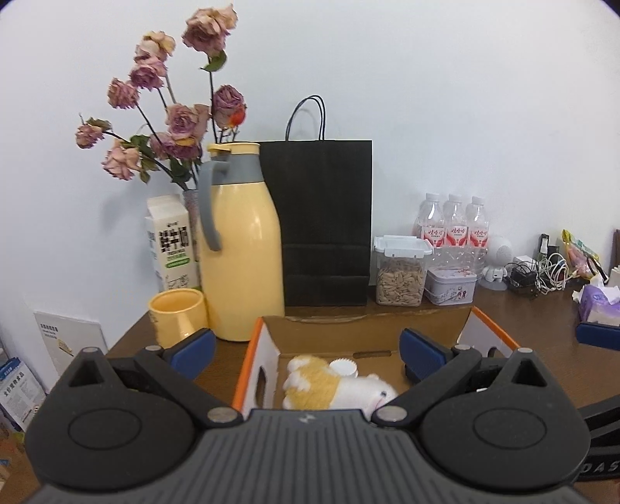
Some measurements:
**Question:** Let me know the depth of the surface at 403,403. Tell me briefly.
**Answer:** From the lens, the surface at 403,403 is about 6.4 centimeters away.

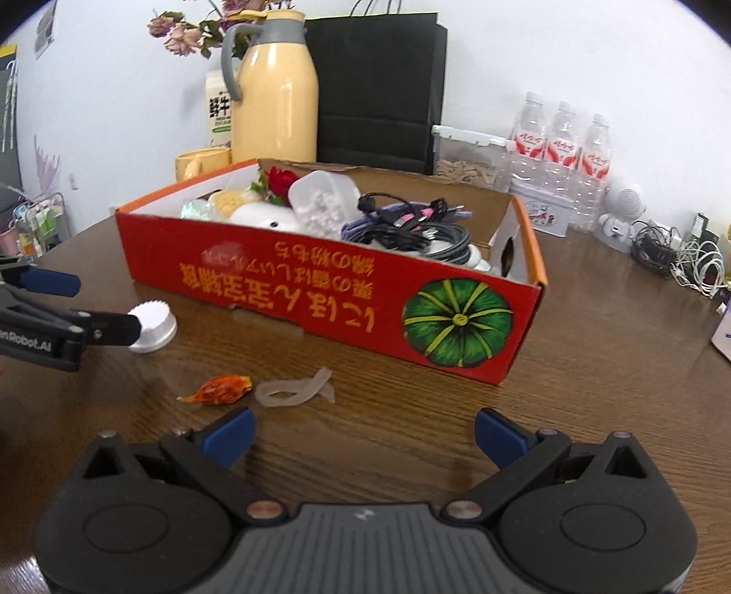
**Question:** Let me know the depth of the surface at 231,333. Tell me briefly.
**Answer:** From the lens, the surface at 231,333 is about 21.9 centimeters away.

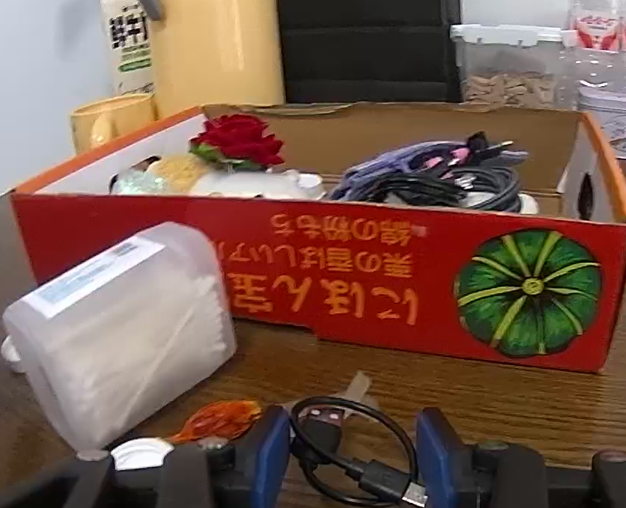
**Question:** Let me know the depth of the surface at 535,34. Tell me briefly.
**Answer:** From the lens, the surface at 535,34 is about 48.6 centimeters away.

